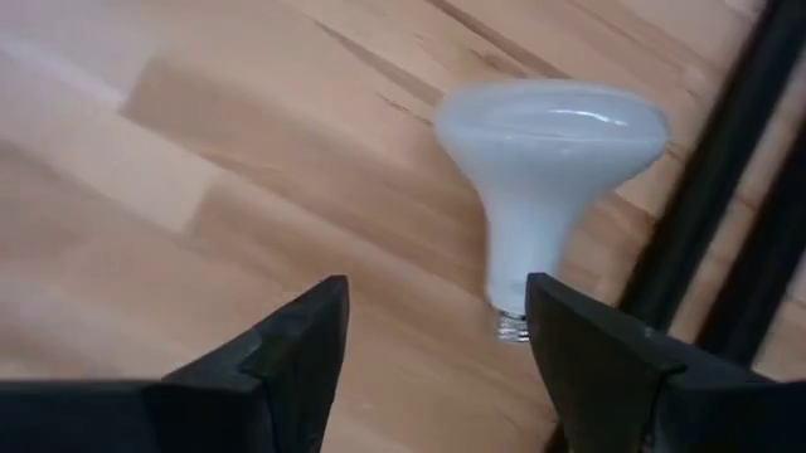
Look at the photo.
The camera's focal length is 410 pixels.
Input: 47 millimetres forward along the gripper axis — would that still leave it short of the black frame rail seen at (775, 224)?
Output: yes
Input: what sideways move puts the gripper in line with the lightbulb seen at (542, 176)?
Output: From here, 4.8 centimetres right.
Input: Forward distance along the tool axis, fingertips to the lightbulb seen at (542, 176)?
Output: 7.3 centimetres forward.
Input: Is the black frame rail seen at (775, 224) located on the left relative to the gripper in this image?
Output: no
